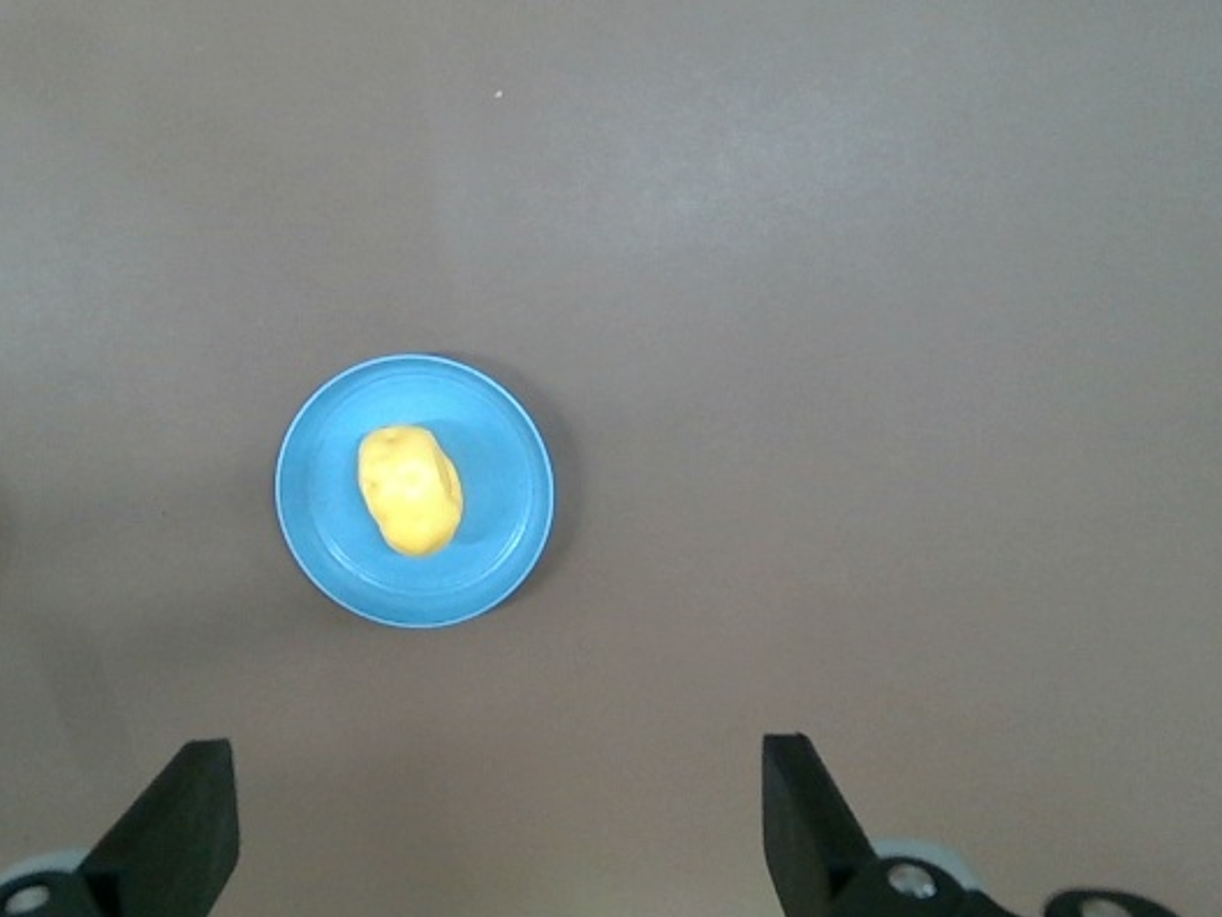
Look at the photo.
Query: Which edge of the photo, left or right, is the potato nearer to?
Result: left
Query: Where would you grab the potato, its left or right side, to pull it in toward the middle of the image?
Result: right
